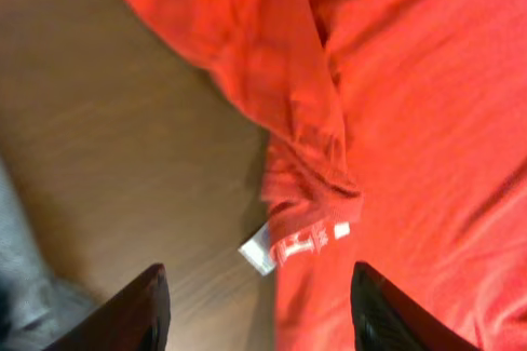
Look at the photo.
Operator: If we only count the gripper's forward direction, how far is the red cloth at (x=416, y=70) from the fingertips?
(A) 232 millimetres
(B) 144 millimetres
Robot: A
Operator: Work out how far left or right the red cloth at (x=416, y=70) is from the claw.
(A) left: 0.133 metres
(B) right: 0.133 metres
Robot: B
